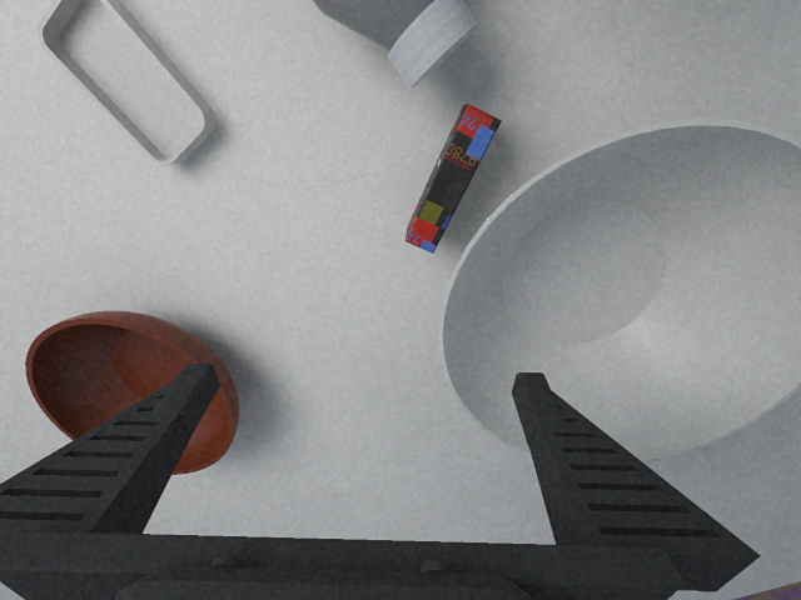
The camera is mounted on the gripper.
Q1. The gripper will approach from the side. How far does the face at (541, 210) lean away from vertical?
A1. approx. 40°

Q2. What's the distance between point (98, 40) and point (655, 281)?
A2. approx. 28.2 centimetres

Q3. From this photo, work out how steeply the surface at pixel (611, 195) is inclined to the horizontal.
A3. approx. 48°

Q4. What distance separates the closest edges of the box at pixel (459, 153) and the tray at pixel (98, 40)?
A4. approx. 10.0 centimetres

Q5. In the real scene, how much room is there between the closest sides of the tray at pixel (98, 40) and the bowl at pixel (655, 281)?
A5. approx. 12.7 centimetres

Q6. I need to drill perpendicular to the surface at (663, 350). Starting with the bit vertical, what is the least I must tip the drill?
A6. approx. 52°

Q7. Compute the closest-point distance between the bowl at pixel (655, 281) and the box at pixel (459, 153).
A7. approx. 1.6 centimetres

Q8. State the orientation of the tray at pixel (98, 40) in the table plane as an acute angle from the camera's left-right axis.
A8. approx. 53°

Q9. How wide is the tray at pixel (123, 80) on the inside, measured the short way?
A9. approx. 3.2 centimetres

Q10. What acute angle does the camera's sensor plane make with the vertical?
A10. approx. 62°

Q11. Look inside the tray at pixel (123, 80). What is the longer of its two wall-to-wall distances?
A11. approx. 6.2 centimetres

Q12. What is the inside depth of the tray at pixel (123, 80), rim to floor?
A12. approx. 0.8 centimetres

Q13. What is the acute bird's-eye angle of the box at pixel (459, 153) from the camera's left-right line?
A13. approx. 66°

